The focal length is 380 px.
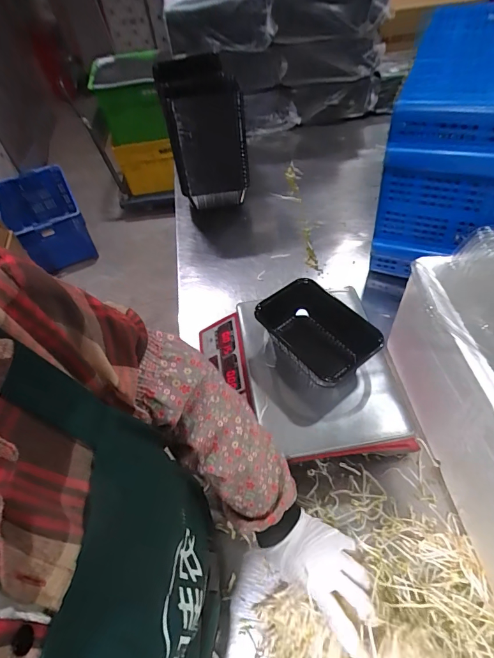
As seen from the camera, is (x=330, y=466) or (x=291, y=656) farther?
(x=330, y=466)

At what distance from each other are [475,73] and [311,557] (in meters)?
0.789

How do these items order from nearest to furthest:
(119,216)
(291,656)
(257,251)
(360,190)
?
1. (291,656)
2. (257,251)
3. (360,190)
4. (119,216)

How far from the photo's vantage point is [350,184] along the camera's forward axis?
1097mm

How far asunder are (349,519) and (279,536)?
0.498ft

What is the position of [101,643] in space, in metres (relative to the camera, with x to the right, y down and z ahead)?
(-0.093, 0.201, 0.240)

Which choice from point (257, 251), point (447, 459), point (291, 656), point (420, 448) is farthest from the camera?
point (257, 251)

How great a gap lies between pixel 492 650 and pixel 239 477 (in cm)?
36.9

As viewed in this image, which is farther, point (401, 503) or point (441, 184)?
point (441, 184)

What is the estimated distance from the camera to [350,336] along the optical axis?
615mm

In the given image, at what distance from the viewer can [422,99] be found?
613 millimetres

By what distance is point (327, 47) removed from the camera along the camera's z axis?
1.122 metres

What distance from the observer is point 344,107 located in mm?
1317

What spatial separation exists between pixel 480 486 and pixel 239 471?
0.308 metres

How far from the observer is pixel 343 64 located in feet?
3.814

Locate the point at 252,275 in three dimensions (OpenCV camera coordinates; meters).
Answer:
(0.013, -0.126, 0.902)

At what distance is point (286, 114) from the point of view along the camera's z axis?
4.085ft

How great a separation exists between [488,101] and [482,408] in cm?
45.7

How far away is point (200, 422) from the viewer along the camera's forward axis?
0.406m

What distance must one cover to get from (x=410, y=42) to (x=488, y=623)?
5.292 feet

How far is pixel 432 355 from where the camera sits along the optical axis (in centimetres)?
56.4

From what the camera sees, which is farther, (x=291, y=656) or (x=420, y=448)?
(x=420, y=448)

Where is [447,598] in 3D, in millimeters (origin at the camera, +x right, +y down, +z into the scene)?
(259, 348, 480)
